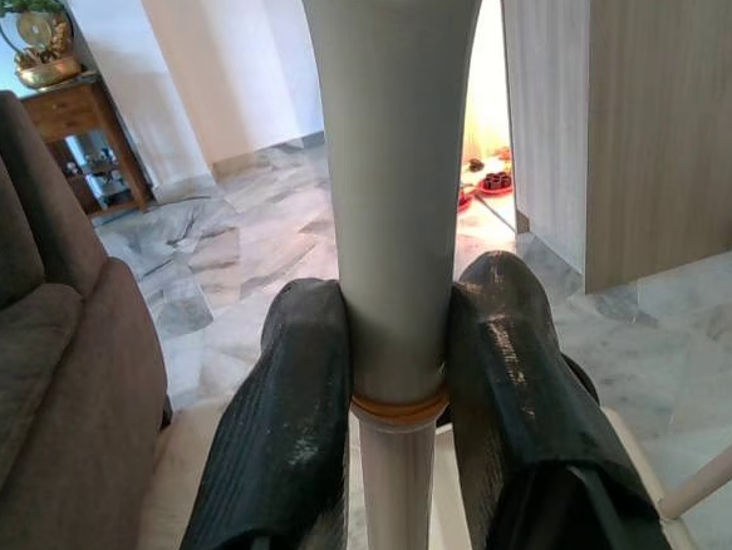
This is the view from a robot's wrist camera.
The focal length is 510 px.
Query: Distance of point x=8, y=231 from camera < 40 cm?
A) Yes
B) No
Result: B
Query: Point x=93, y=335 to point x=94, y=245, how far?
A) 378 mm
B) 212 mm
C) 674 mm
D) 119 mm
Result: B
